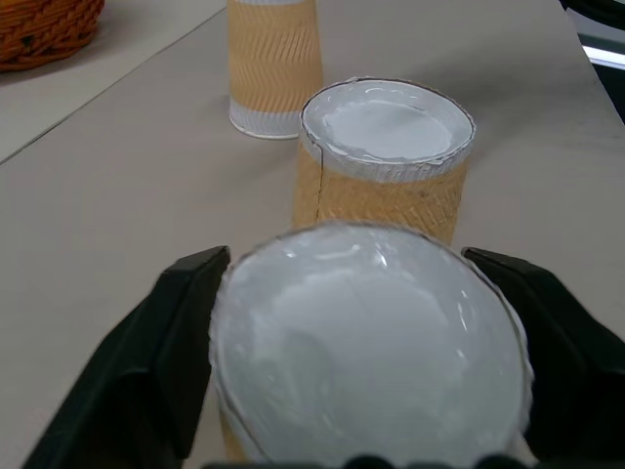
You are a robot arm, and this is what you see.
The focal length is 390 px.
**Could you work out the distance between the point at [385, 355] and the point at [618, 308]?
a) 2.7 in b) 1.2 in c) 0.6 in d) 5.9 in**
d

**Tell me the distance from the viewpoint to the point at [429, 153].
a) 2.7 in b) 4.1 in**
b

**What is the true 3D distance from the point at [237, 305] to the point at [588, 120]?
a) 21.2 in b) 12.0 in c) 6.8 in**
b

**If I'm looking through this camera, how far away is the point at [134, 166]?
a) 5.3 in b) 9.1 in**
b

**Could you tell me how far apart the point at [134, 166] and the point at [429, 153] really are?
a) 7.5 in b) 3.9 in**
a

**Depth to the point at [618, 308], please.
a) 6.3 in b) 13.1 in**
a

